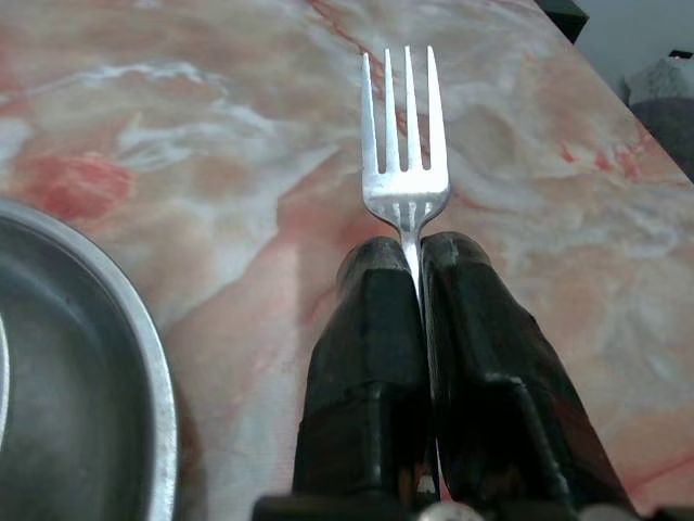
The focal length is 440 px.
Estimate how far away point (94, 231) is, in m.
0.18
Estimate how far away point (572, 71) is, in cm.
35.8
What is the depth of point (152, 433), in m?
0.10
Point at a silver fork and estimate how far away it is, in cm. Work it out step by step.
Location: (408, 198)
Endpoints: (362, 178), (448, 178)
Apparent size = 448 - 362 = 86 px
True size ≈ 2.3 cm
Distance = focal length * true size / apparent size = 440 * 2.3 / 86 = 11.8 cm
